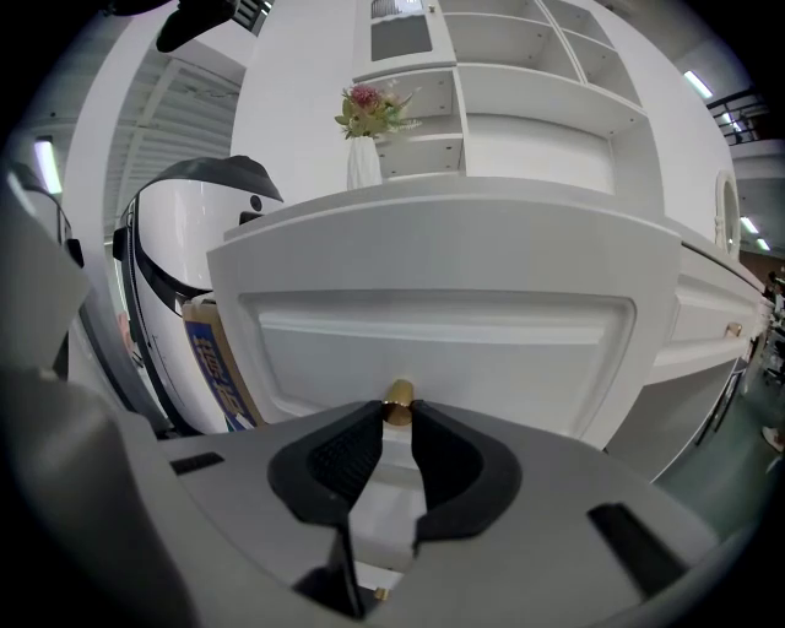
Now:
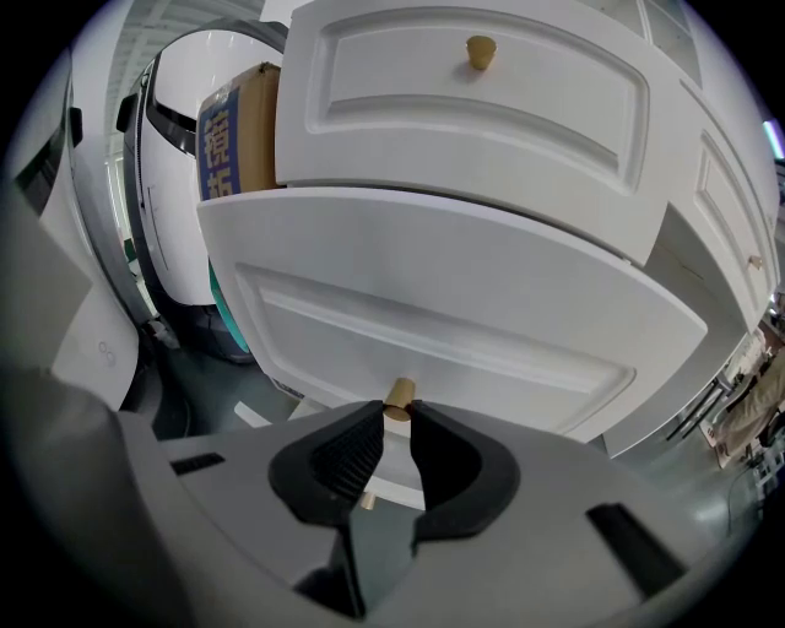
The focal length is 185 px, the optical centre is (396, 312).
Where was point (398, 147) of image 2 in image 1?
hidden
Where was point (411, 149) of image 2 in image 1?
hidden
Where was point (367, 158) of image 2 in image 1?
hidden
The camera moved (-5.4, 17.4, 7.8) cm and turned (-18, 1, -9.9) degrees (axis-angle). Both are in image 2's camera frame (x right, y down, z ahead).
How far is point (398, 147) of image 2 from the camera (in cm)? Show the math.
Same point in image 1: hidden, so can't triangulate
Estimated depth ~ 11.4 cm
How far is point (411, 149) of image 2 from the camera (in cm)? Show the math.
Same point in image 1: hidden, so can't triangulate
Estimated depth ~ 11.2 cm
